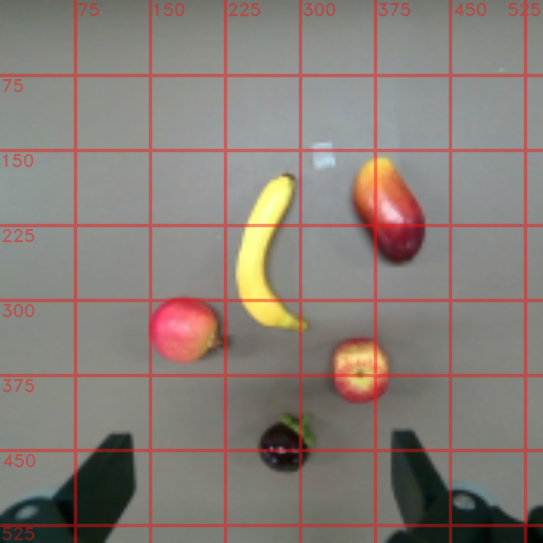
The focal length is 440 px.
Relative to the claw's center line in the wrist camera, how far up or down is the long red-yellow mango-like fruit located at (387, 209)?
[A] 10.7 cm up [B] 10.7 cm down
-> [A] 10.7 cm up
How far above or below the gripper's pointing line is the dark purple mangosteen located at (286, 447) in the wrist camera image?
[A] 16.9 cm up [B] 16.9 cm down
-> [B] 16.9 cm down
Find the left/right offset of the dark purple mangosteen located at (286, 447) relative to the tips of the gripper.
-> 0.2 cm to the right
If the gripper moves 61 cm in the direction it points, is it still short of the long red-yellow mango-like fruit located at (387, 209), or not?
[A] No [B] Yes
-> [A] No
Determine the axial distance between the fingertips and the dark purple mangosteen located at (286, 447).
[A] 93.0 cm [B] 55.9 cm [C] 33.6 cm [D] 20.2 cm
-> [C] 33.6 cm
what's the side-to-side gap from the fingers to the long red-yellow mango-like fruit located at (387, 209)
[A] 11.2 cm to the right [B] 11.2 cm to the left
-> [A] 11.2 cm to the right
